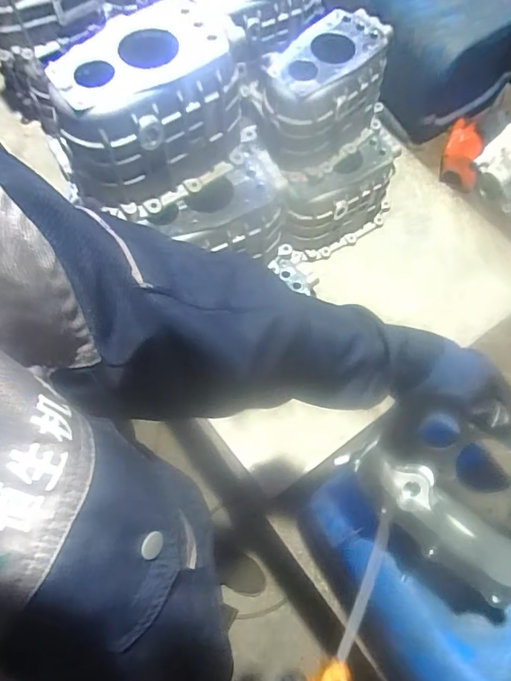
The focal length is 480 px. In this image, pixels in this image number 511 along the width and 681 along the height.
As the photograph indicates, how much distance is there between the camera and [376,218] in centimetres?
121.7

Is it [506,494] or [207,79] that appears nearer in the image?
[506,494]

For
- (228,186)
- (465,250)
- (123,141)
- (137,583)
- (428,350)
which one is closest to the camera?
(137,583)

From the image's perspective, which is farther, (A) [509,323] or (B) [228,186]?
(A) [509,323]

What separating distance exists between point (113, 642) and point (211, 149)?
0.737m

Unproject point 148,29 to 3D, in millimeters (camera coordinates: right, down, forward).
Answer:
(-141, -400, 729)

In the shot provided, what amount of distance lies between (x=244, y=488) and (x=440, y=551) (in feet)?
1.595

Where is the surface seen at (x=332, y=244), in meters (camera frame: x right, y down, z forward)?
(0.179, -0.205, 1.159)

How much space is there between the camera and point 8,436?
0.173 m

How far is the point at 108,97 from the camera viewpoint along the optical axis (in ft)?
2.260

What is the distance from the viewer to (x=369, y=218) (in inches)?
46.57

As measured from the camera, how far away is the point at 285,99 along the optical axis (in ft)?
3.195

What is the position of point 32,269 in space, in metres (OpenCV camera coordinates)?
(-0.088, -0.025, 0.200)

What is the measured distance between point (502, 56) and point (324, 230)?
0.596 meters

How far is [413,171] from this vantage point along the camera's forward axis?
51.70 inches

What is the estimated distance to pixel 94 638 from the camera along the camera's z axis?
0.644 ft

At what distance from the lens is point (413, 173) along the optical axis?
1.310 metres

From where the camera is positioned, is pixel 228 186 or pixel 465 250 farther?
pixel 465 250

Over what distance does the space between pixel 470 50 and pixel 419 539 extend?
1.166 meters

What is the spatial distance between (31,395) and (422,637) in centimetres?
64.0

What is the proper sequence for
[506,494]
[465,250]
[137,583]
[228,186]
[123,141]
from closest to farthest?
[137,583] → [506,494] → [123,141] → [228,186] → [465,250]

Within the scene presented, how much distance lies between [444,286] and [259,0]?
69.1cm

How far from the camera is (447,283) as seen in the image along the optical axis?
115.6 centimetres
